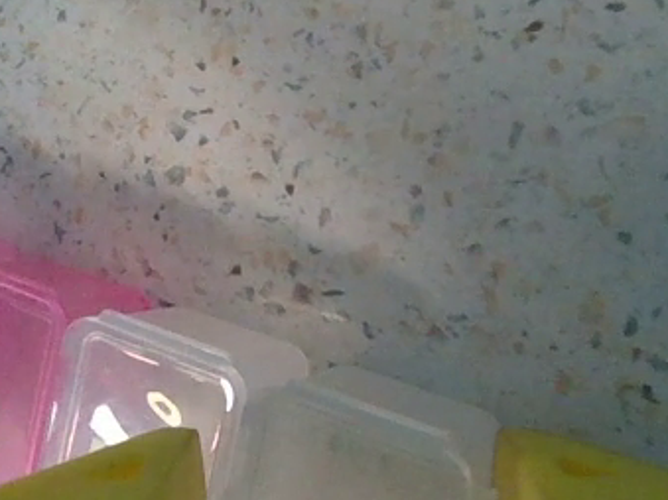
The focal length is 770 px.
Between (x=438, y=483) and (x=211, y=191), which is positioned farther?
(x=211, y=191)

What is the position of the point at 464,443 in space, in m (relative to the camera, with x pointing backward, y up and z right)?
(-0.093, -0.023, 0.015)

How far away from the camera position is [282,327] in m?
0.118

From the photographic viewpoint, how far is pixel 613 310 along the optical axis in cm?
10.0

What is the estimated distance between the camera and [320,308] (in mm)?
116

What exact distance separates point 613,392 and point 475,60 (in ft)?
0.156

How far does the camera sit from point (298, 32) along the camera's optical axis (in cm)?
11.5

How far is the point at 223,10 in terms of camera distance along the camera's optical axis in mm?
120

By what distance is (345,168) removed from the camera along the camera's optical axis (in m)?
0.113

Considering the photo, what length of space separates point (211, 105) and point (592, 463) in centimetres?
7.6

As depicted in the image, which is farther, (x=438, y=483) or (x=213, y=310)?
(x=213, y=310)

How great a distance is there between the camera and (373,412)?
0.093 meters

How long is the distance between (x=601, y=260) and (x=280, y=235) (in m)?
0.047

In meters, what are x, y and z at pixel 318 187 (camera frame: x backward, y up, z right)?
(-0.115, 0.009, -0.002)

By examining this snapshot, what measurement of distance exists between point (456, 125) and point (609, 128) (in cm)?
2.0

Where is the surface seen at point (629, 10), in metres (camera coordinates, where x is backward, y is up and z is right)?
(-0.097, 0.031, 0.038)

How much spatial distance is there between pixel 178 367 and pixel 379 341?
3.0 centimetres

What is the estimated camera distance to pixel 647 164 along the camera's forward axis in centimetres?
9.7

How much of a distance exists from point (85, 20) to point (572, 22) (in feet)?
0.269

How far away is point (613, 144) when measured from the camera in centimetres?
9.9
